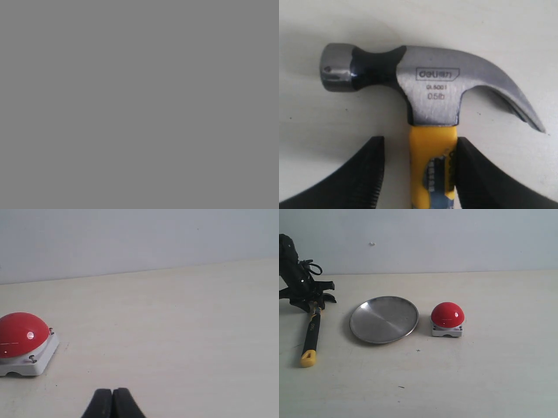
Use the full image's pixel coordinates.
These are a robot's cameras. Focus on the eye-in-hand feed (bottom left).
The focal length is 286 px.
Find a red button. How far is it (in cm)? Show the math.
Pixel: (16, 335)
Endpoints: (22, 312), (22, 375)
Span in the image = 375 - 312 = 63 px
Real span ~ 9.3 cm
Distance from the camera = focal length * real span / span in the image = 286 * 9.3 / 63 = 42.2 cm
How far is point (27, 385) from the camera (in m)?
0.409
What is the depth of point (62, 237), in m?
0.668
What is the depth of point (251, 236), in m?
0.636
